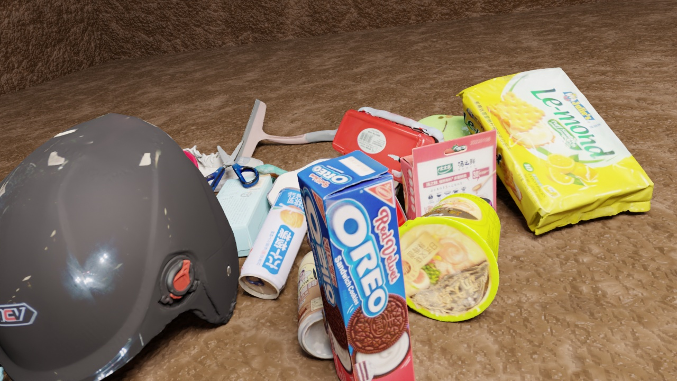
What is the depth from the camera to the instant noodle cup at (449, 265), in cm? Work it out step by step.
Edges: (450, 194), (450, 321)
Actual size across the view ≈ 13.6 cm
Size in pixels = 321 - 194 = 127 px
Focal length ≈ 490 px
Depth = focal length × actual size / size in pixels = 490 × 13.6 / 127 = 52.5 cm
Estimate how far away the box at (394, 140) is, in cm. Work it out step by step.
Edges: (332, 140), (443, 135)
Actual size across the view ≈ 16.8 cm
Size in pixels = √((443 - 332)² + (140 - 135)²) = 111 px
Depth = focal length × actual size / size in pixels = 490 × 16.8 / 111 = 74.2 cm
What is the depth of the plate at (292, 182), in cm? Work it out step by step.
Edges: (267, 193), (405, 215)
Actual size across the view ≈ 21.2 cm
Size in pixels = √((405 - 267)² + (215 - 193)²) = 140 px
Depth = focal length × actual size / size in pixels = 490 × 21.2 / 140 = 74.2 cm
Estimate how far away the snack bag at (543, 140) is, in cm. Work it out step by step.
Edges: (458, 94), (649, 208)
Actual size across the view ≈ 29.4 cm
Size in pixels = √((649 - 458)² + (208 - 94)²) = 222 px
Depth = focal length × actual size / size in pixels = 490 × 29.4 / 222 = 64.9 cm
